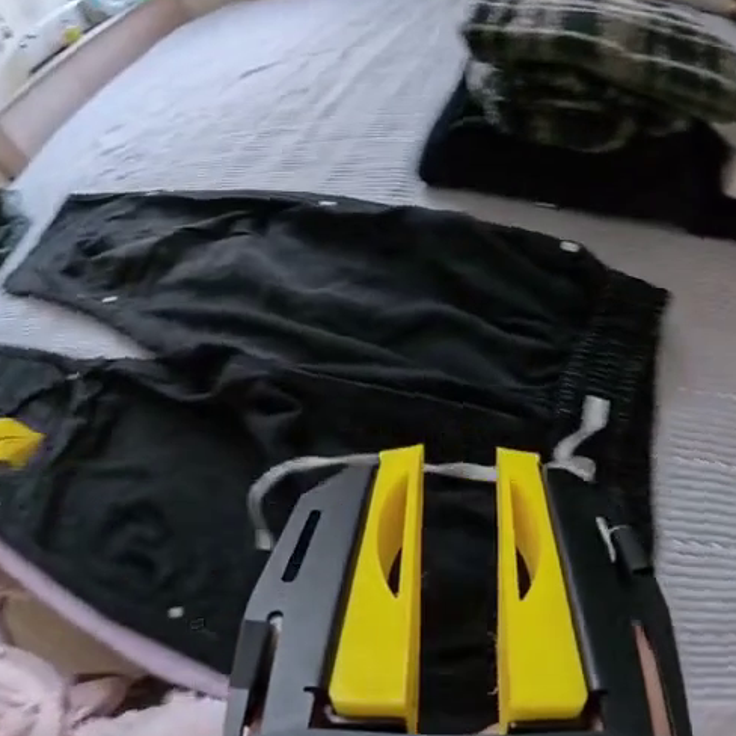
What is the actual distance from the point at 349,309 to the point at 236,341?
4.30 inches

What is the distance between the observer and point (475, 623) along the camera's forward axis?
22.5cm

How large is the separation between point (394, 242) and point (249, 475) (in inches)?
9.78

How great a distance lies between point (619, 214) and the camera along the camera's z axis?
38.0cm

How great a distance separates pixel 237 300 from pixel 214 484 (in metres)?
0.190

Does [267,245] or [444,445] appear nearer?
[444,445]

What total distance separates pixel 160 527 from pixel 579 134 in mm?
518

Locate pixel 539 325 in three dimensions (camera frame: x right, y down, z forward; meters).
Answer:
(0.132, -0.037, 0.315)

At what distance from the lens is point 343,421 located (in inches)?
12.81

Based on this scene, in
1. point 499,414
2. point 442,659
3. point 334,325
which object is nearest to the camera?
point 442,659

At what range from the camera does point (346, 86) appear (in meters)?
0.698

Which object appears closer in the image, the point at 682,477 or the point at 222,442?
the point at 682,477

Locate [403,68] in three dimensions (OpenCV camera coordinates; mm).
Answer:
(35, -553, 690)

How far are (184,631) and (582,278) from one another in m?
0.442

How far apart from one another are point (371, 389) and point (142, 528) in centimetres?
25.3

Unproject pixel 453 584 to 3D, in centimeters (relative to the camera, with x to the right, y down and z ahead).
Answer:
(5.0, 13.5, 23.7)

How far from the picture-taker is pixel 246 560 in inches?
12.19

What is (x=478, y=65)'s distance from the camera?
0.361m

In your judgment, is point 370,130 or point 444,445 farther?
point 370,130

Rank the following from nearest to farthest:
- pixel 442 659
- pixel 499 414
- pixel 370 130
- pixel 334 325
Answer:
pixel 442 659
pixel 499 414
pixel 334 325
pixel 370 130

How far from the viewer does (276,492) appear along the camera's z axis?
319 millimetres

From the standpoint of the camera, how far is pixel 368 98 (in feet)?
2.121

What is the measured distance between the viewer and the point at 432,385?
30.5 centimetres
